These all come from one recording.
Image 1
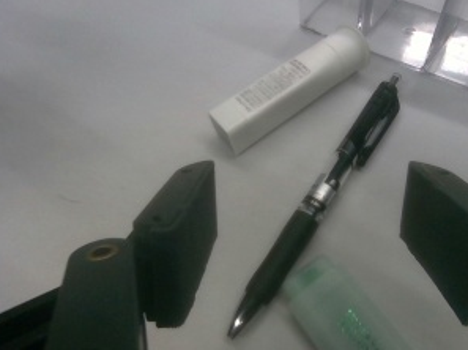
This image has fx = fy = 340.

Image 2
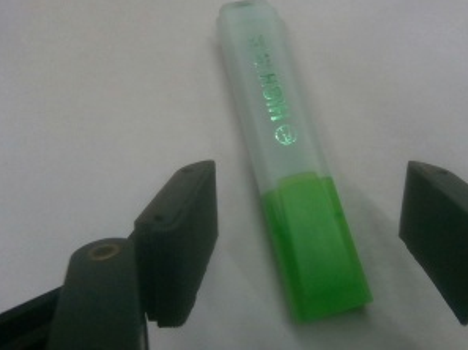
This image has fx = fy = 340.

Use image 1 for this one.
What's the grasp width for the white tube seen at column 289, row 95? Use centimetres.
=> 2.5 cm.
